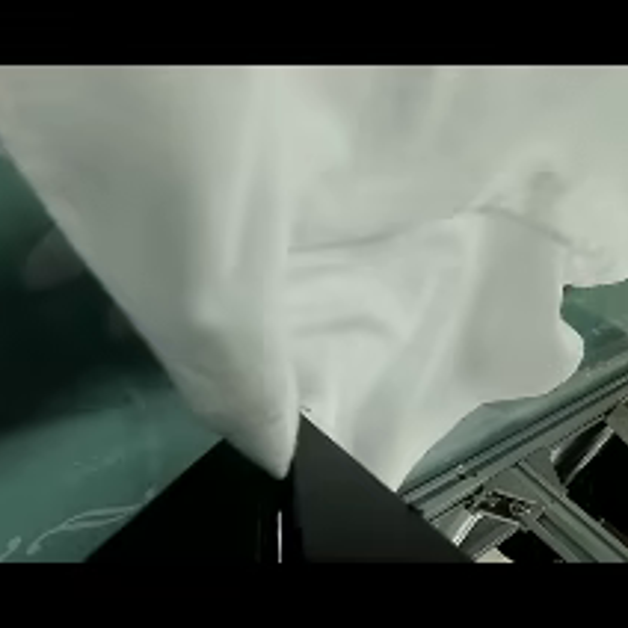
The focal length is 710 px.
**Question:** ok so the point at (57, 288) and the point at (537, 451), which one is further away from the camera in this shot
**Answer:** The point at (537, 451).

